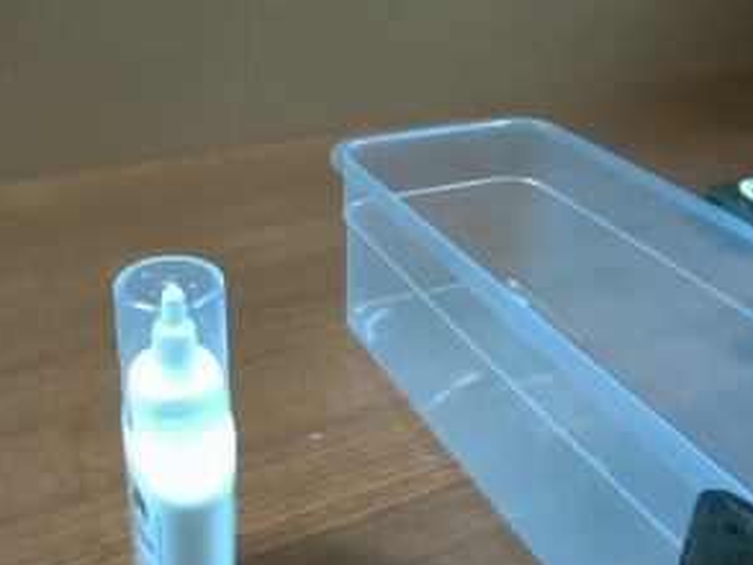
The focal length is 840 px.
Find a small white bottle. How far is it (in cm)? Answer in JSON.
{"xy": [168, 288], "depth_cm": 21.5}
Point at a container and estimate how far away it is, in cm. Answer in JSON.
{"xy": [561, 291], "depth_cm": 45.2}
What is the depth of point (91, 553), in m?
0.314
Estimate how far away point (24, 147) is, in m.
0.597
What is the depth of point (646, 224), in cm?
39.2
